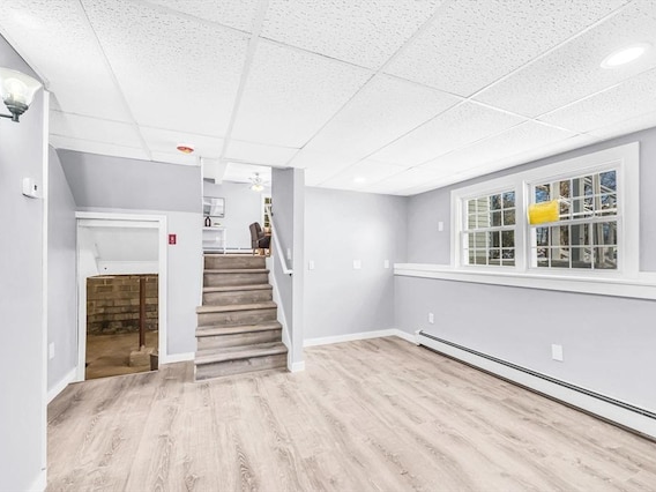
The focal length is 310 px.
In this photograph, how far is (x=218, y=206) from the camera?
20.5 feet

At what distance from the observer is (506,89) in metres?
1.83

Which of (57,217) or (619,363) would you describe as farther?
(57,217)

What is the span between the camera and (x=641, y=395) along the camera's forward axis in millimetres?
2253

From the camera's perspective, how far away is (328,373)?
351cm

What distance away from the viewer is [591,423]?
7.78 feet

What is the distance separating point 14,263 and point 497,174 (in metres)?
4.19

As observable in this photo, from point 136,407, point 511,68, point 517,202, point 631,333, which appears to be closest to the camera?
point 511,68

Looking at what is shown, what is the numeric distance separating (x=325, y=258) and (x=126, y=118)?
9.65ft

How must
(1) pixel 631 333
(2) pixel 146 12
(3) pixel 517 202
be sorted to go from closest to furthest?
1. (2) pixel 146 12
2. (1) pixel 631 333
3. (3) pixel 517 202

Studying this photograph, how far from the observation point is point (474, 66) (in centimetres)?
161

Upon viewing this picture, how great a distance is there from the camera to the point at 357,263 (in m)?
4.89

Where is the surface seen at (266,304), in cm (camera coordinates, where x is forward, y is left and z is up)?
(414, 79, -76)

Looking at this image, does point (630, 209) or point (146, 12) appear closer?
point (146, 12)

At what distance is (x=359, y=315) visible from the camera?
16.1 ft

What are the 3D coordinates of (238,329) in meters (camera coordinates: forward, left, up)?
(3.72, 1.04, -0.98)

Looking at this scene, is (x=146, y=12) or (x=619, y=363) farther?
(x=619, y=363)

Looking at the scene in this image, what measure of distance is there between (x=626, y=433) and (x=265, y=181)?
18.2 feet

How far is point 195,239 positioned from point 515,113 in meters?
3.60

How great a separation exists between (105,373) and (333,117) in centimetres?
466

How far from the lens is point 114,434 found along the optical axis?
2386mm

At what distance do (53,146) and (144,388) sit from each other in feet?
8.12

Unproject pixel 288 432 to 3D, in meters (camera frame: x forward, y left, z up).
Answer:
(2.36, 0.29, -1.40)
